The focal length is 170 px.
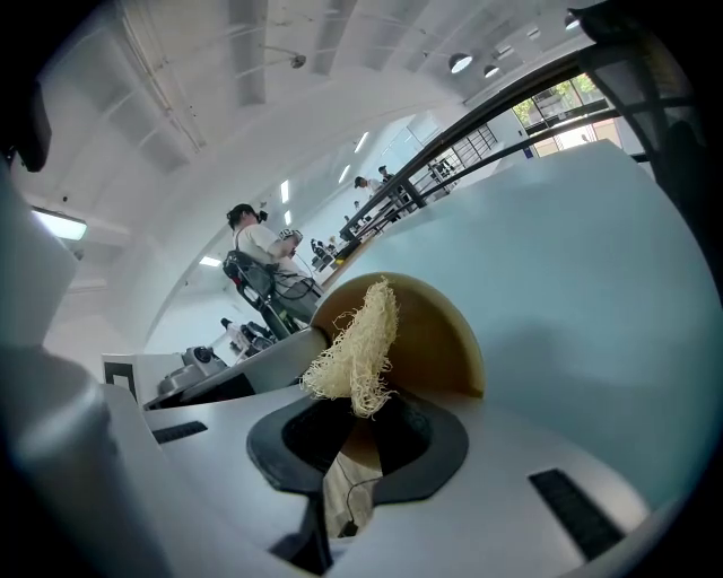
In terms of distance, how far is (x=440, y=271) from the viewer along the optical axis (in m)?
0.35

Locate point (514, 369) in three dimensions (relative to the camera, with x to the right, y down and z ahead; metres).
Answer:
(0.146, 0.077, 0.123)

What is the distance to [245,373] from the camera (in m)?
0.09

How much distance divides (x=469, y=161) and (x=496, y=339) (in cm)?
595.6

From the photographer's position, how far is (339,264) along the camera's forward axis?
64.63 inches

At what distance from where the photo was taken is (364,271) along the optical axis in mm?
776

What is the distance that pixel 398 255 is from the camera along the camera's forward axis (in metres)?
0.62

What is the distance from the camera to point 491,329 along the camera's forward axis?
6.81 inches

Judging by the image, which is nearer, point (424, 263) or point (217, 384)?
point (217, 384)

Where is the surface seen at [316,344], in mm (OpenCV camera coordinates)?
(-34, 41, 121)

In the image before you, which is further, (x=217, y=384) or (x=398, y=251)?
(x=398, y=251)

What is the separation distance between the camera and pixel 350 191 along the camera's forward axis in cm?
557.0

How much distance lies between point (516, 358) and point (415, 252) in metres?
0.44

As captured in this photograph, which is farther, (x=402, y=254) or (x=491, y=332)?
(x=402, y=254)

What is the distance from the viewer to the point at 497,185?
43.0cm

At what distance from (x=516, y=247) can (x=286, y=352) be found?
13.68 inches

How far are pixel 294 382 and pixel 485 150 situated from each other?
6.56 m

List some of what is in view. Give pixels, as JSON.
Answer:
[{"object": "bowl", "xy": [441, 333]}]
